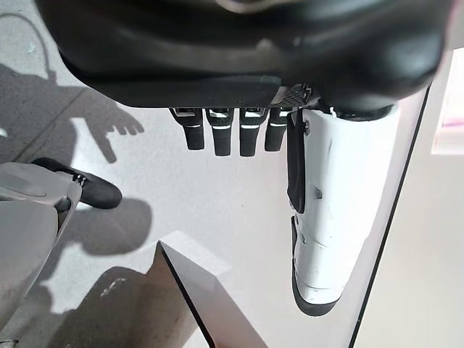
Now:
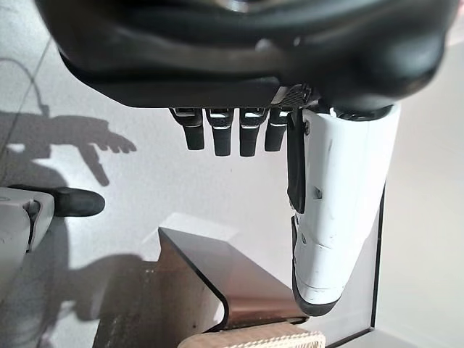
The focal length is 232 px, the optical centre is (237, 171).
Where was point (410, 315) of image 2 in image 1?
out of view
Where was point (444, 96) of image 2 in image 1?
[454, 199]
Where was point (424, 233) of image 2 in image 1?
[406, 331]
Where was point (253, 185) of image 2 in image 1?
[257, 227]
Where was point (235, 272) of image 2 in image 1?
[223, 314]
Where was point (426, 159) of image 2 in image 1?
[425, 254]
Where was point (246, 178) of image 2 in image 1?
[253, 218]
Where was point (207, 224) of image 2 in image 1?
[203, 252]
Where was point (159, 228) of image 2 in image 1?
[159, 241]
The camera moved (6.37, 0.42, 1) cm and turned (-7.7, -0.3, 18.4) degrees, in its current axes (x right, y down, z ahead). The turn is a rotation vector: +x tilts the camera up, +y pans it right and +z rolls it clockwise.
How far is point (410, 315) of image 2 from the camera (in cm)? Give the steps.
Match in image 1: out of view, so can't triangulate
Depth: about 152.1 cm
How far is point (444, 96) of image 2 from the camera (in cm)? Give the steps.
Match in image 1: (454, 199)
Lens distortion: small
Corrected for the turn = (454, 199) rotated by (7.7, 0.3, -18.4) degrees = (452, 97)
Disparity in x = 452 - 444 = 8 px, too small to triangulate
Depth: about 154.1 cm
